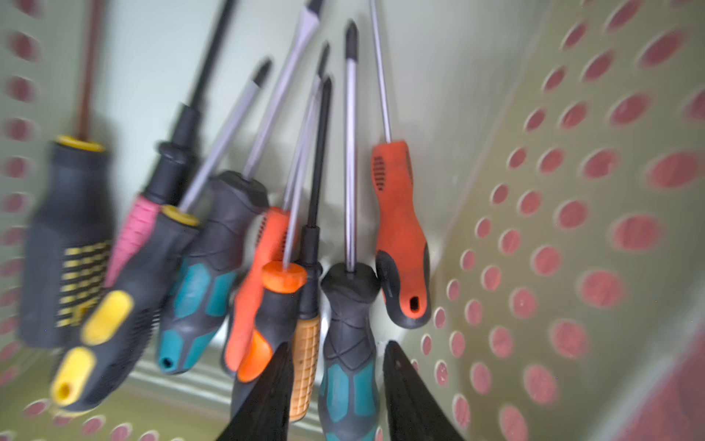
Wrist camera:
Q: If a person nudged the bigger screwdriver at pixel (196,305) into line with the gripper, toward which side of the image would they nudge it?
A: right
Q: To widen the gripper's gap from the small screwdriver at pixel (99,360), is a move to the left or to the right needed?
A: right
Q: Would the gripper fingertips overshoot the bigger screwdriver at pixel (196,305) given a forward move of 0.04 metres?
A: yes
